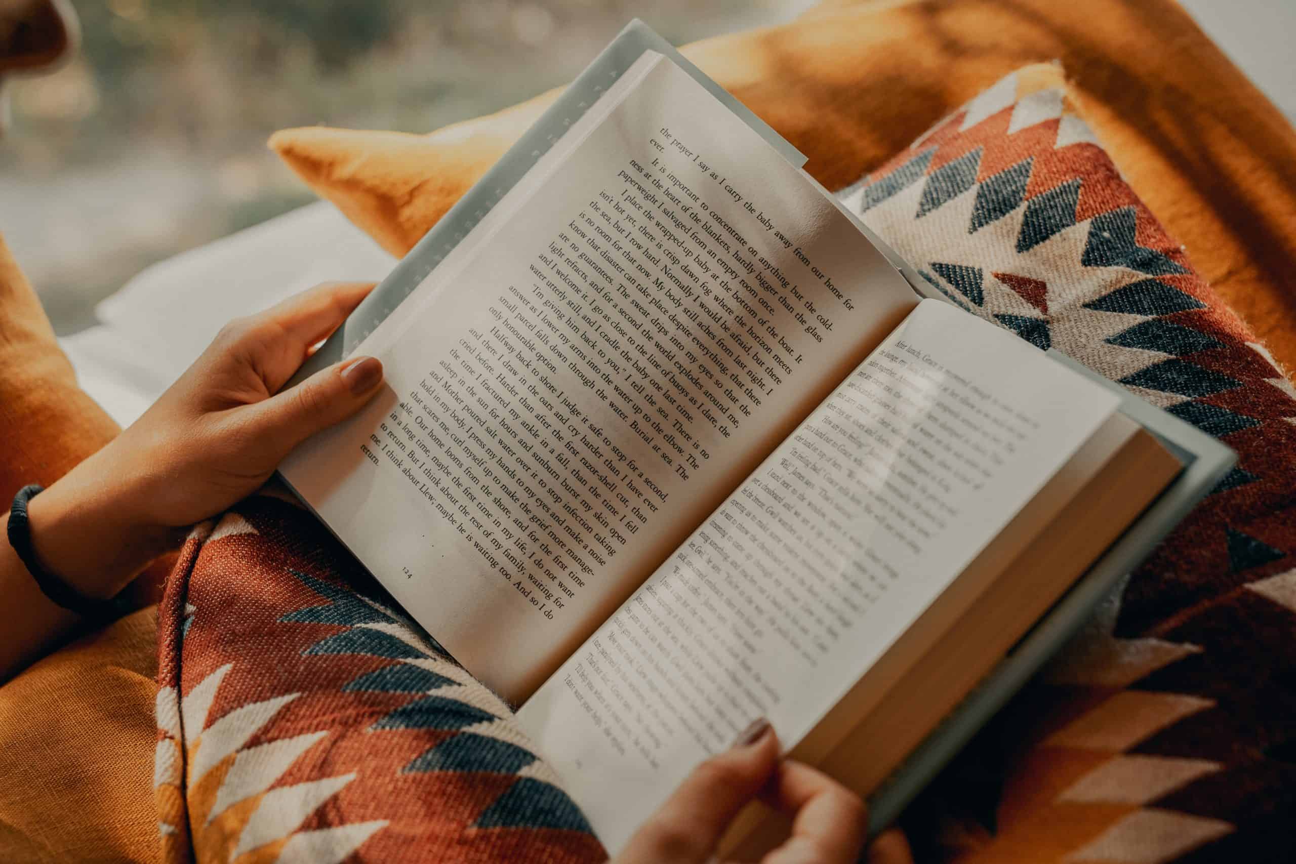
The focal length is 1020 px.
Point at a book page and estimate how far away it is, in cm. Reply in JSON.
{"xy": [598, 377], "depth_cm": 34.5}
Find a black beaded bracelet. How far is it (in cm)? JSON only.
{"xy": [47, 578], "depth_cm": 39.4}
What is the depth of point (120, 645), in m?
0.396
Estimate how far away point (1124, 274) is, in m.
0.384
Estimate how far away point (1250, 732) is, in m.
0.281
